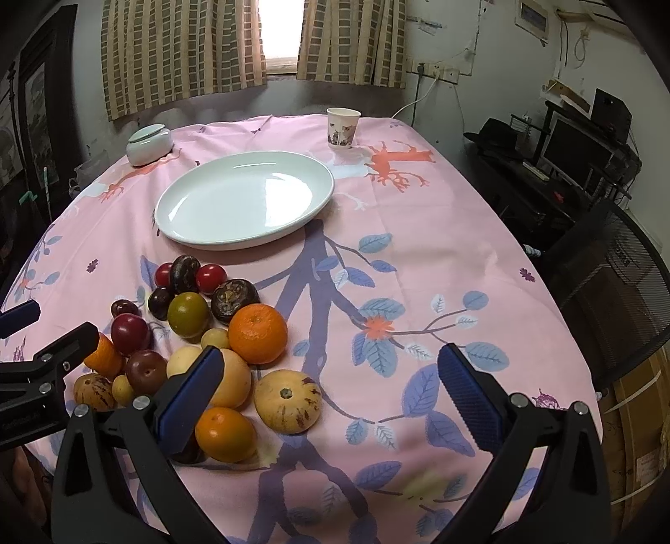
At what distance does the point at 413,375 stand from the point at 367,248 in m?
0.148

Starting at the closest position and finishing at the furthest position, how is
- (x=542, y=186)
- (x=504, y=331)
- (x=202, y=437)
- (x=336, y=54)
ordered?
(x=202, y=437), (x=504, y=331), (x=542, y=186), (x=336, y=54)

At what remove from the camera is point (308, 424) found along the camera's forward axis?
0.469ft

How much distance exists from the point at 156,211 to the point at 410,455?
0.378m

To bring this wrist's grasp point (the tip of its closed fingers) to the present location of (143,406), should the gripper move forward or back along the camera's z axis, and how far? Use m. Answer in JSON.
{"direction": "back", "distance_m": 0.072}

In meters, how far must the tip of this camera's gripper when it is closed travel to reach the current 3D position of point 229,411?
0.083

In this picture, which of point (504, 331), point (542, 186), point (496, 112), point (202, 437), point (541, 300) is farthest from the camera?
point (496, 112)

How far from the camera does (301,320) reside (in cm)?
22.3

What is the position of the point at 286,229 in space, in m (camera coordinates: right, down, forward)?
(-0.047, -0.046, 0.262)

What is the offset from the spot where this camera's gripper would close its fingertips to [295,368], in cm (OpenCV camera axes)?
(-2.9, 3.8, 6.1)

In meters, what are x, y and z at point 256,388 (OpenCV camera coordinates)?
(-0.050, 0.077, 0.156)

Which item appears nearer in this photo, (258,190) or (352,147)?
(258,190)

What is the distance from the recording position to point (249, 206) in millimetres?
332

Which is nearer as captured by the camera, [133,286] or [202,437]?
[202,437]

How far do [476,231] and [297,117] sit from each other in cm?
61.7

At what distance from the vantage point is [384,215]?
326mm

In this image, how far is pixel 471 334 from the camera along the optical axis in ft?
0.675

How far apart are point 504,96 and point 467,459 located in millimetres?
1571

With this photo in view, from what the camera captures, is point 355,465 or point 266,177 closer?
point 355,465

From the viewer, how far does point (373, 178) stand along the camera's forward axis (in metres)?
0.397

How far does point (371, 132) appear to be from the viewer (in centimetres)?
58.1

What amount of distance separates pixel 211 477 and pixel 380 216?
32.6 centimetres

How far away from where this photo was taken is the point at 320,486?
11.1 centimetres

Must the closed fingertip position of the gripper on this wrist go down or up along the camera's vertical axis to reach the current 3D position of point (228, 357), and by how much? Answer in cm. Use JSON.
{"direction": "down", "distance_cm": 1.9}

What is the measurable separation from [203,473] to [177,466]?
0.022 metres

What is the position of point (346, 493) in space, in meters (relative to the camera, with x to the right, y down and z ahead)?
(0.009, 0.126, 0.107)

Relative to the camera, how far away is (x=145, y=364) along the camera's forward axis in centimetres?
14.6
